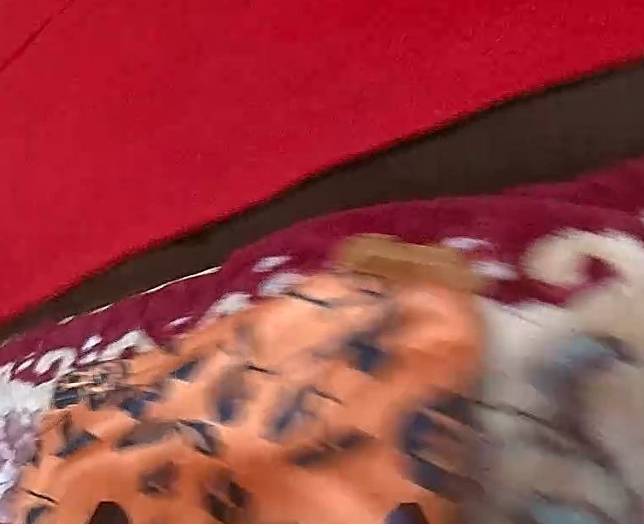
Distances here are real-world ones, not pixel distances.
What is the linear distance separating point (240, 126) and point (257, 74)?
45 mm

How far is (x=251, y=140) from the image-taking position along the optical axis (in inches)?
16.16

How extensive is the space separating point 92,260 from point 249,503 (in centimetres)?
42.3

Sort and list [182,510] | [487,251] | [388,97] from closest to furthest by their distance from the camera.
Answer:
[182,510]
[487,251]
[388,97]

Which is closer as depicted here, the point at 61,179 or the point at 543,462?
the point at 543,462

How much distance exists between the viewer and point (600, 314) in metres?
0.196

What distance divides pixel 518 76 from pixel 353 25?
4.76 inches

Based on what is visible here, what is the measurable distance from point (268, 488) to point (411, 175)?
251 mm

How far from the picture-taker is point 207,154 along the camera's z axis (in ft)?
1.400

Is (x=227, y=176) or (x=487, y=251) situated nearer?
(x=487, y=251)

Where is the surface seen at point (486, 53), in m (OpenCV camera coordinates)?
(0.114, -0.146, 0.330)

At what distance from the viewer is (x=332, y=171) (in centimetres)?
38.7

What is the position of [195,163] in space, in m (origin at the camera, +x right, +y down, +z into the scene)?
(-0.105, -0.086, 0.433)

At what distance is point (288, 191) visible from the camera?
409 millimetres

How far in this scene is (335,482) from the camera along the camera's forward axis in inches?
5.46

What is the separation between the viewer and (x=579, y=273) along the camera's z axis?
0.712 feet

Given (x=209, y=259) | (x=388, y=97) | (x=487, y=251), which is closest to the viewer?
(x=487, y=251)

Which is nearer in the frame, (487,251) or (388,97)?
(487,251)

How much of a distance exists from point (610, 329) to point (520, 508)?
8.2 cm

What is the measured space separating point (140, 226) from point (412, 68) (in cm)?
27.9

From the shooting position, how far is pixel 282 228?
0.400 m

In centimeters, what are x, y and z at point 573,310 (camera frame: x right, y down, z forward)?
(10.7, 1.6, 20.4)

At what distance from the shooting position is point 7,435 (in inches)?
15.96
